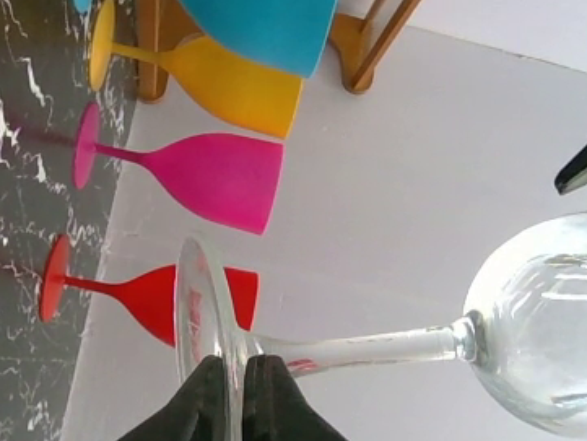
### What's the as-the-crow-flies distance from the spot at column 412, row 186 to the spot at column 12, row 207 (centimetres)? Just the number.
60.9

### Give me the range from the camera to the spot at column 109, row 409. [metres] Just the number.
0.749

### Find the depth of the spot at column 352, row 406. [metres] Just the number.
0.800

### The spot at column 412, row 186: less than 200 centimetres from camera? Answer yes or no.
Yes

